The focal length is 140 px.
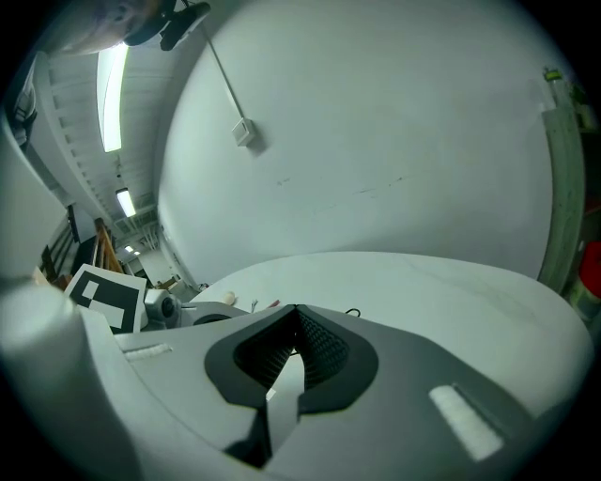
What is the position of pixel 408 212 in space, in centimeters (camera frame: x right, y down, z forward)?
(32.3, -6.9, 34.6)

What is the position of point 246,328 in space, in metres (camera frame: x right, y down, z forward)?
(-0.027, 0.049, 0.066)

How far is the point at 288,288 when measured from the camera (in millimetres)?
412

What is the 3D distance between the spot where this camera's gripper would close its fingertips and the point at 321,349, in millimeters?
45

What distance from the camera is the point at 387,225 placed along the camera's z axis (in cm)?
39.5

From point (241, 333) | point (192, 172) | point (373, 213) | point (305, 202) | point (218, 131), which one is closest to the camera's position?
point (241, 333)

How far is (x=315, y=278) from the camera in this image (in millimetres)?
411

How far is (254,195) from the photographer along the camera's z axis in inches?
24.92

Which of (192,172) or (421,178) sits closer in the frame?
(421,178)

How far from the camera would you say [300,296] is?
1.169 ft

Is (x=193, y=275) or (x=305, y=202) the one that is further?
(x=193, y=275)

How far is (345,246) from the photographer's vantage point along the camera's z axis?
50.1 centimetres

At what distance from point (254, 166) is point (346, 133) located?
1.279ft

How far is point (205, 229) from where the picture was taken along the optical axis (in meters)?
1.114

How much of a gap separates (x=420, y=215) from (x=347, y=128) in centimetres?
32.6

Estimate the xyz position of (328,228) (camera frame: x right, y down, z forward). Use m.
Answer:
(0.112, -0.028, 0.510)

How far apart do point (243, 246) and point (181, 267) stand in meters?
3.259

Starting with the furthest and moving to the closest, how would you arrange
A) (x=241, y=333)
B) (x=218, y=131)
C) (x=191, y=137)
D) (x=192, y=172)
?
(x=192, y=172)
(x=191, y=137)
(x=218, y=131)
(x=241, y=333)

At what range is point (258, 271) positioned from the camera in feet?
2.152

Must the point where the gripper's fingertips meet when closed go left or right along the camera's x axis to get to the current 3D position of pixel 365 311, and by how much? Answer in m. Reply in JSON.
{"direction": "right", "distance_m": 0.137}

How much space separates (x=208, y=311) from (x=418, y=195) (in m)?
0.507

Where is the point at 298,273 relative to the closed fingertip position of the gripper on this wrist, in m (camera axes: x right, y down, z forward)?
(0.009, 0.076, 0.372)

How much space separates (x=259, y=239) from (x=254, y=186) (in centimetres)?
27.6

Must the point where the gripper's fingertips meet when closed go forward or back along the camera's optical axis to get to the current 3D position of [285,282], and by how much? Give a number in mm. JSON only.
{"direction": "forward", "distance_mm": 353}

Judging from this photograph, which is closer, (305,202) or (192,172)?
(305,202)

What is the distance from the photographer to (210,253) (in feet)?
4.120

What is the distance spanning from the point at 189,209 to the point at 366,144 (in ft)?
4.866
